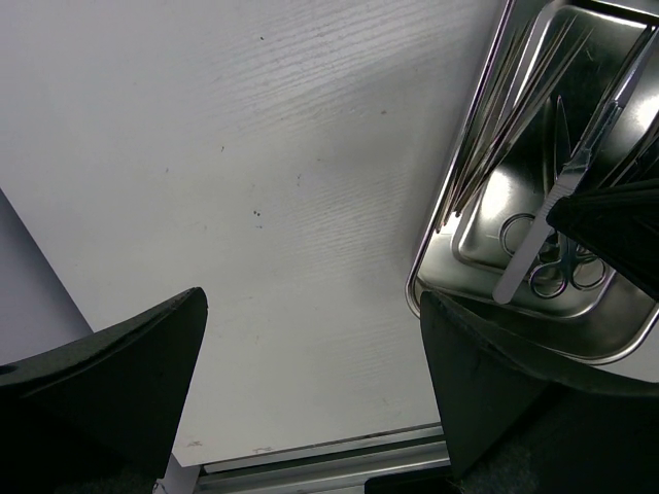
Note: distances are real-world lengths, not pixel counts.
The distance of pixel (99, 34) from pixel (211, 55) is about 3 in.
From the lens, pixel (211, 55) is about 10 in away.
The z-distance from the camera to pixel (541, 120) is 10 in.
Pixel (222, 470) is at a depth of 17 in.
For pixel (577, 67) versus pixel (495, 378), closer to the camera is pixel (495, 378).
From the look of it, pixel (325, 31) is 10 in from the camera.
